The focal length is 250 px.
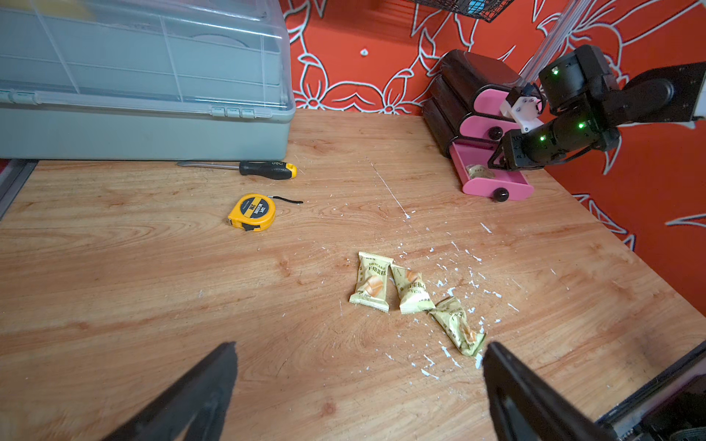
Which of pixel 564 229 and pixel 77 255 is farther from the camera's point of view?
pixel 564 229

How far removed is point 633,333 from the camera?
1.365 ft

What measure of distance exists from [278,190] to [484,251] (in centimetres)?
39.2

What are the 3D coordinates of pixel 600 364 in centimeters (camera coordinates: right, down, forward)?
(36.2, 21.0, 36.6)

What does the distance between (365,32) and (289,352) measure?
2.091ft

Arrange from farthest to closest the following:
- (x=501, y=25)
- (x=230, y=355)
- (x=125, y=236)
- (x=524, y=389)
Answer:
(x=501, y=25)
(x=125, y=236)
(x=230, y=355)
(x=524, y=389)

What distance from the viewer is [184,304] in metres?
0.292

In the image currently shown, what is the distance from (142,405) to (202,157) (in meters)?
0.330

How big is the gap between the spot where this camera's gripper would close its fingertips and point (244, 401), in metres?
0.229

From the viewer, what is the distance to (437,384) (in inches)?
11.76

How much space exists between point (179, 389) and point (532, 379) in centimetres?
10.3

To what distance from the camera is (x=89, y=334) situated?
254 mm

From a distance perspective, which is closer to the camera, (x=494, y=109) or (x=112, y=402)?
(x=112, y=402)

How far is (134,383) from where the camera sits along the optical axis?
0.784ft

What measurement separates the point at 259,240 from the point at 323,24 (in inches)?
18.72

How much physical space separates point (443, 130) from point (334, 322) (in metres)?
0.539

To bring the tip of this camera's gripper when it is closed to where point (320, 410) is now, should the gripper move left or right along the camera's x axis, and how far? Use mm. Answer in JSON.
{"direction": "left", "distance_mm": 37}

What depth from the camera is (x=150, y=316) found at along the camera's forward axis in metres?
0.276

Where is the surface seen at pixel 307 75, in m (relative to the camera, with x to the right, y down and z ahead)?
(-0.118, -0.319, 0.609)

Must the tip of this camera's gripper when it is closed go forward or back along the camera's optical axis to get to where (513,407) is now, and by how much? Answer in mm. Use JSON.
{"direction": "back", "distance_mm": 22}

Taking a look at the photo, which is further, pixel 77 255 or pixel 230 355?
pixel 77 255

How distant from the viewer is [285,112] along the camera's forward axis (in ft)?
1.308

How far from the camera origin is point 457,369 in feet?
1.035

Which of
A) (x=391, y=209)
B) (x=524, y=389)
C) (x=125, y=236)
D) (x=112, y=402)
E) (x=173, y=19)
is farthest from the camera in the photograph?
(x=391, y=209)

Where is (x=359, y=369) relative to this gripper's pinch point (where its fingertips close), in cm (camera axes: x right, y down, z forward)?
(0.4, 12.1, 19.5)

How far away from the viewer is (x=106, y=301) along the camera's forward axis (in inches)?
10.85

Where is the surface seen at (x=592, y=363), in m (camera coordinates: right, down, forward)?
(0.349, 0.207, 0.364)
